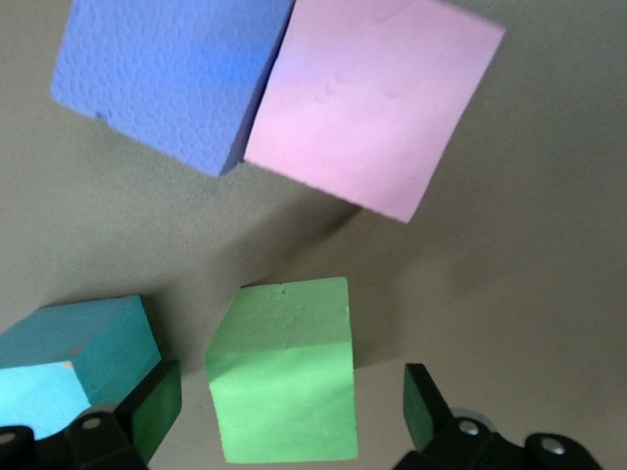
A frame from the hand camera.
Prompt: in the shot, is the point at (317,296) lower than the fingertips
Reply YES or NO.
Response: NO.

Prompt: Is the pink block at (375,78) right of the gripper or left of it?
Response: Right, I think.

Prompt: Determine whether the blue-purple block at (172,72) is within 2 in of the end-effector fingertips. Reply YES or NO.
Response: NO

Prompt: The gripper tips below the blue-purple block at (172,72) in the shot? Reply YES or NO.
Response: YES.

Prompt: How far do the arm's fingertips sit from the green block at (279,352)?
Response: The green block at (279,352) is 25 mm away.

